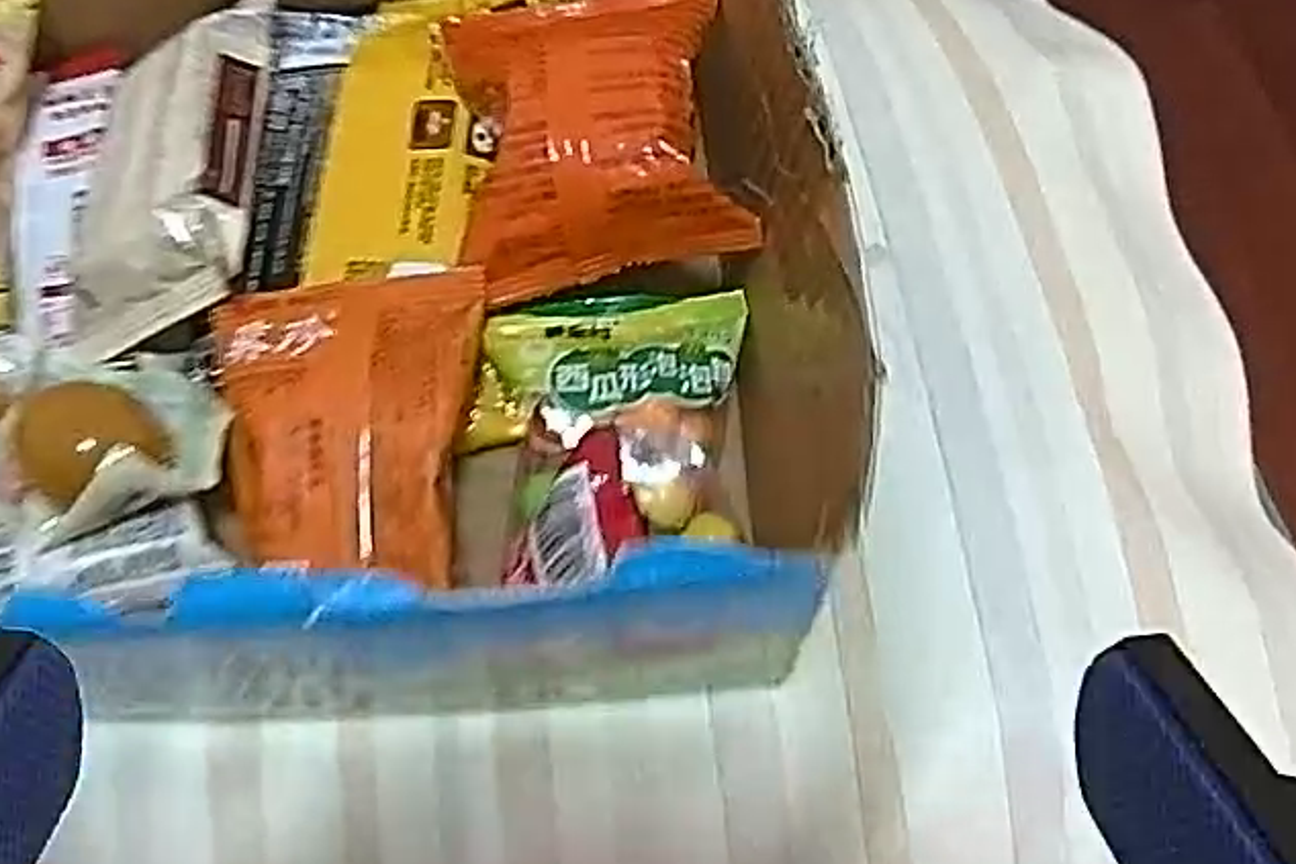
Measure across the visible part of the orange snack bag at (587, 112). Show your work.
Actual size ≈ 7.7 cm
Opposite edges: (563, 5), (623, 272)
Size in the image = √((623 - 563)² + (272 - 5)²) = 274 px
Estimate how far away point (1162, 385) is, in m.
0.353
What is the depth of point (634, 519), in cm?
29.0
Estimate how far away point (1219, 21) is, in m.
1.243
